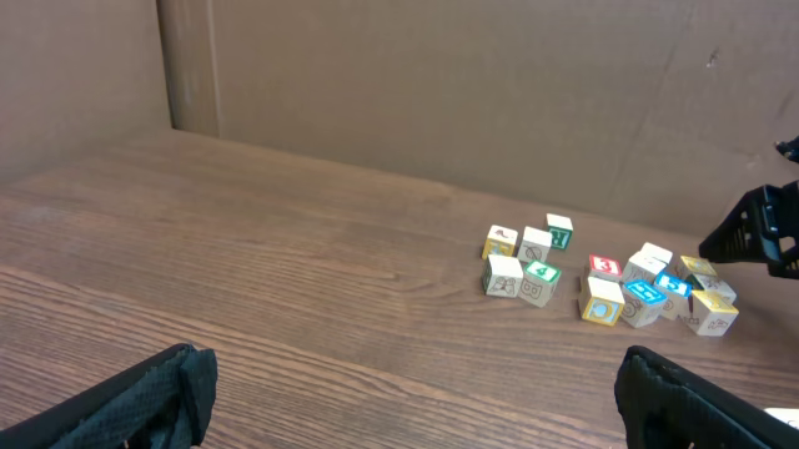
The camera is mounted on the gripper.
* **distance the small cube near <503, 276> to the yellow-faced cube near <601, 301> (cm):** 9
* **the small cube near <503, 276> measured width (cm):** 3
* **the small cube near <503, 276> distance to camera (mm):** 386
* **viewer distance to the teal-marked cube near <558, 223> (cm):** 49
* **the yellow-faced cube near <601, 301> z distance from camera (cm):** 37
